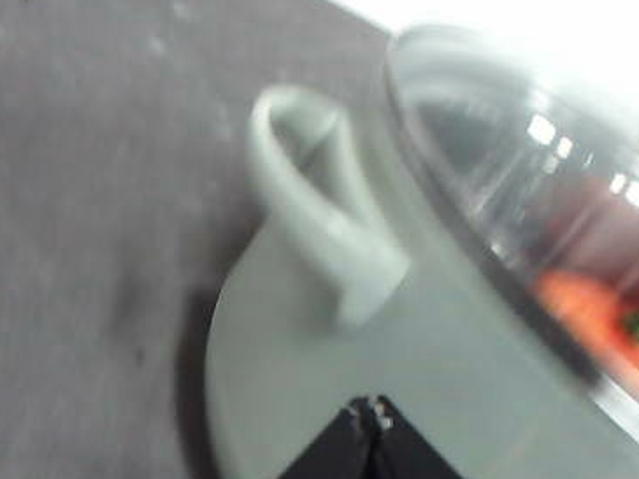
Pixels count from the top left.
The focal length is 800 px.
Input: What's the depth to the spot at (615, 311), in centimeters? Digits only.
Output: 31.4
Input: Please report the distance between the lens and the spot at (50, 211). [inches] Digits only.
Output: 13.5
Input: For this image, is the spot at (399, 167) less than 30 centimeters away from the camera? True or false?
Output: true
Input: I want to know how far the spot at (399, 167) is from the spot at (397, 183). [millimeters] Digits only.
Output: 5
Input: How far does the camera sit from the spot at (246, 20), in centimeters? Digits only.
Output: 63.3
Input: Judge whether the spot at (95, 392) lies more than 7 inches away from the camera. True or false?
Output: true
